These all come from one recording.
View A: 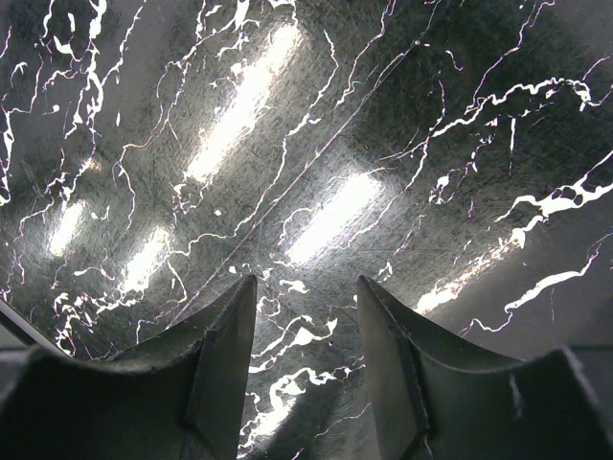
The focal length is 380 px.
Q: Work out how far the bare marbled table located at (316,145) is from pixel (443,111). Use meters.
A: Best guess: 0.079 m.
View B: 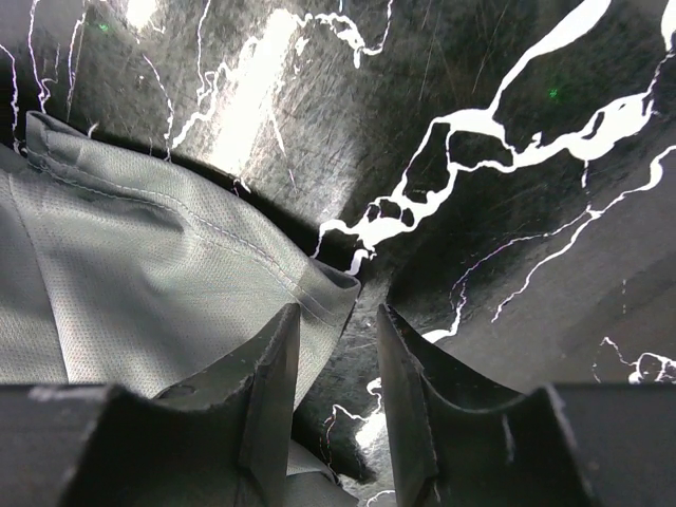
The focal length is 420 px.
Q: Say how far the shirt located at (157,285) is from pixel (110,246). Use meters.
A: My estimate is 0.023 m.
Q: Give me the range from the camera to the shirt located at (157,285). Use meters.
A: The depth is 0.161 m.
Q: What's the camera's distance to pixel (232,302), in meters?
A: Roughly 0.161 m from the viewpoint.
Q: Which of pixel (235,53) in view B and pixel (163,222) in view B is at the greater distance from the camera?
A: Pixel (163,222) in view B, it's more distant.
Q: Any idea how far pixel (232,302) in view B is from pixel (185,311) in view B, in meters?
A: Somewhere around 0.020 m.
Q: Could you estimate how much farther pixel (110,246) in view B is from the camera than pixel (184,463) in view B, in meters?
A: The gap is 0.108 m.
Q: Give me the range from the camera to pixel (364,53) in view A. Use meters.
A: Roughly 0.214 m from the viewpoint.
